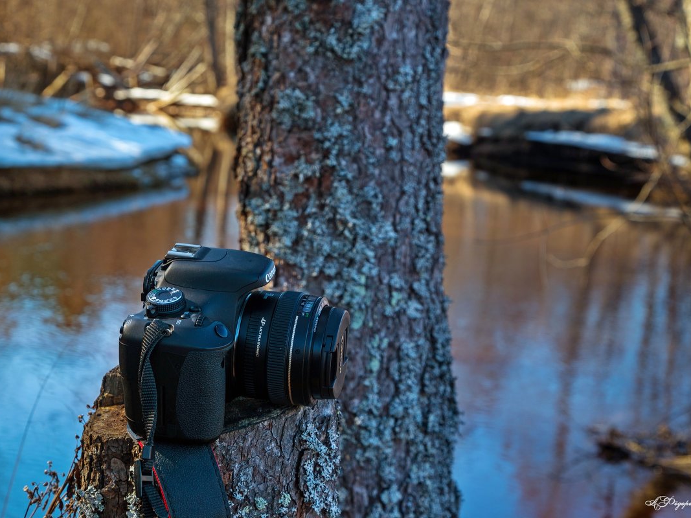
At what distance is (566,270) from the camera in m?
7.48

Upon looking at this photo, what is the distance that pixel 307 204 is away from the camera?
2.21m

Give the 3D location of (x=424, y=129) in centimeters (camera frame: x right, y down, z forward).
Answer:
(25, -40, 228)

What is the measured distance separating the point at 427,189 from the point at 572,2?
15696mm

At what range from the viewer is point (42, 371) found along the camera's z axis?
3.80m

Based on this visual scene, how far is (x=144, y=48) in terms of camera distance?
18.6 m

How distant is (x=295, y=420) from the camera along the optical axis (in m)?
1.50

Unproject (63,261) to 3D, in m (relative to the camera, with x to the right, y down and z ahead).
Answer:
(-2.31, 0.02, 5.94)

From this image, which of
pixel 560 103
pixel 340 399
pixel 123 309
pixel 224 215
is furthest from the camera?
pixel 560 103

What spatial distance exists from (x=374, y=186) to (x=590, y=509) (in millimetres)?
2252

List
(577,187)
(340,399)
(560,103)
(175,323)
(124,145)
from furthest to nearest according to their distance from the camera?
(560,103)
(577,187)
(124,145)
(340,399)
(175,323)

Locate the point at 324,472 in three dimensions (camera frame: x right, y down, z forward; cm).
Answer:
(-5, 46, 157)

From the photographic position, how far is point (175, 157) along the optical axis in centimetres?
1074

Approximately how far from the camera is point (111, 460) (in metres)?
1.37

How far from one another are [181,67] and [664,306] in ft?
52.0

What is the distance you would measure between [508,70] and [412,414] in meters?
2.67

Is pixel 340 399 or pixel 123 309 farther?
pixel 123 309

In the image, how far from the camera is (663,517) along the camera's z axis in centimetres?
353

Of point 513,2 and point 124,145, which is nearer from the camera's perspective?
point 124,145

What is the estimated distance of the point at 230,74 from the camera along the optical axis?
61.4ft

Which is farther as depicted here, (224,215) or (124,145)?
(124,145)

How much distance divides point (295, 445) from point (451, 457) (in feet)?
3.59

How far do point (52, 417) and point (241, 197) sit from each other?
1141mm
